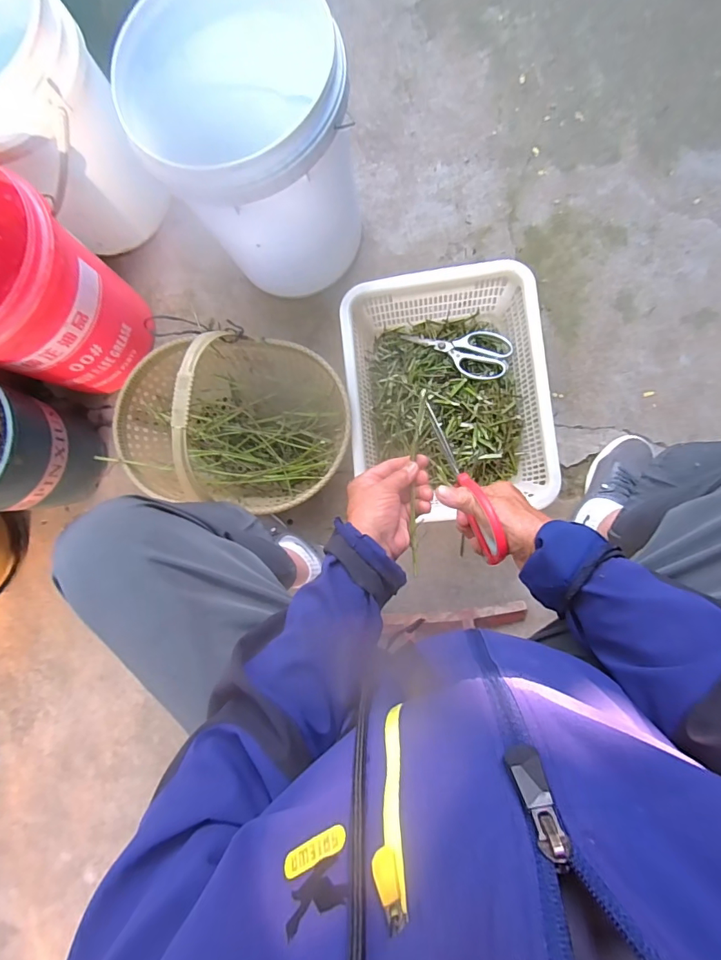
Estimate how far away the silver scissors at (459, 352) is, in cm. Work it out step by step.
Opposite edges: (408, 341), (503, 336)
Real size across the view: about 17.3 cm
Size in the image = sqrt((503 - 408)^2 + (341 - 336)^2) = 95 px
Focal length: about 450 px
Depth = focal length * real size / size in the image = 450 * 17.3 / 95 = 81.9 cm
